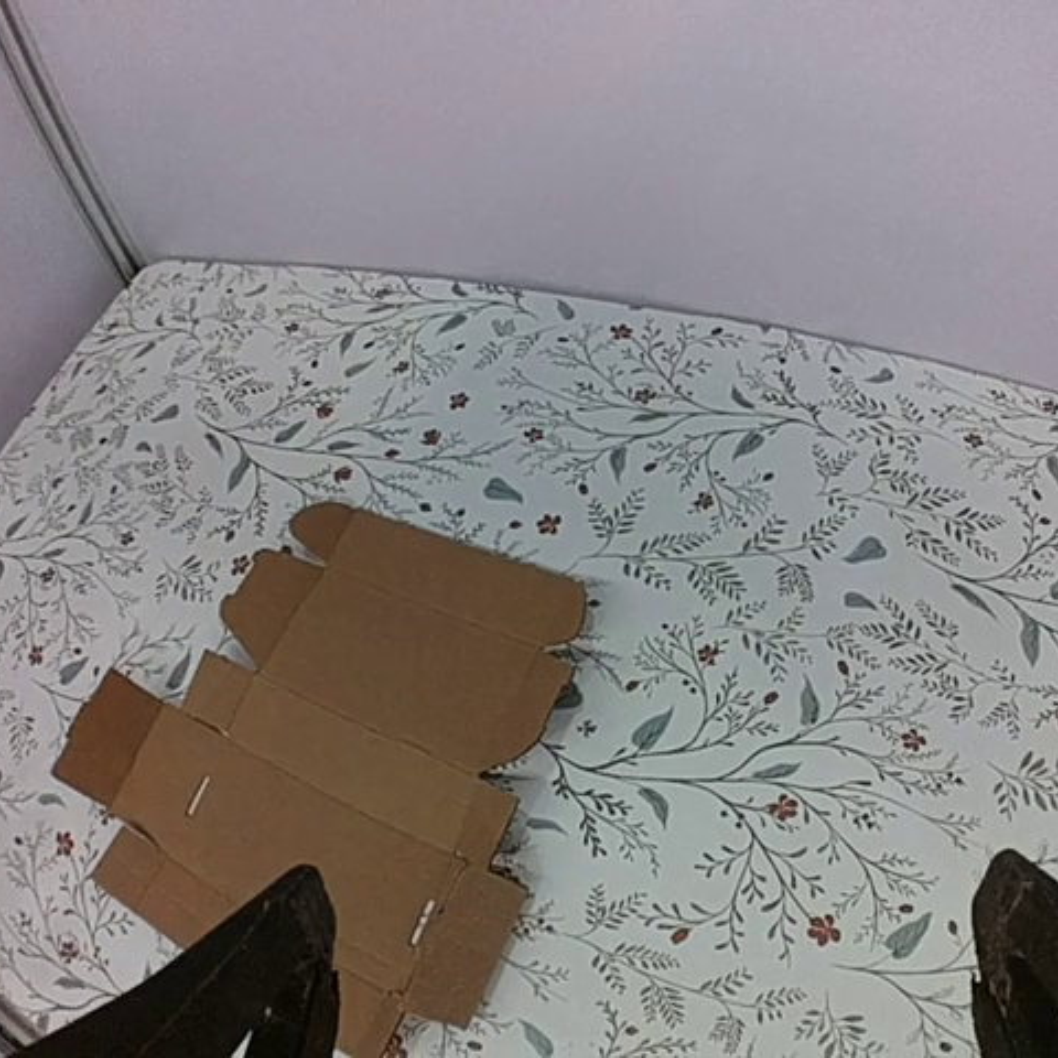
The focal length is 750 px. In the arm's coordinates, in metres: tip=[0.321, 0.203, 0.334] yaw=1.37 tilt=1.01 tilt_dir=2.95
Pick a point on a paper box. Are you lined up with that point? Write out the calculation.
Paper box: pixel (408, 677)
Spot straight below the gripper: (669, 946)
Gap right in the image ~ -0.159 m
Gap up in the image ~ 0.160 m
Image right, in the arm's axes = (cos(yaw), sin(yaw)) = (cos(1.37), sin(1.37)) = (0.199, 0.980)
Image up, in the arm's axes = (-sin(yaw), cos(yaw)) = (-0.980, 0.199)
Move = gap right * image right + gap up * image up = -0.159 * (0.199, 0.980) + 0.160 * (-0.980, 0.199) = (-0.188, -0.124) m
Goal = tip + move = (0.321, 0.203) + (-0.188, -0.124) = (0.133, 0.079) m
Length of the move = sqrt((-0.188)**2 + (-0.124)**2) = 0.225 m
Lined up (within 0.02 m)? 0.225 >= 0.02, so no
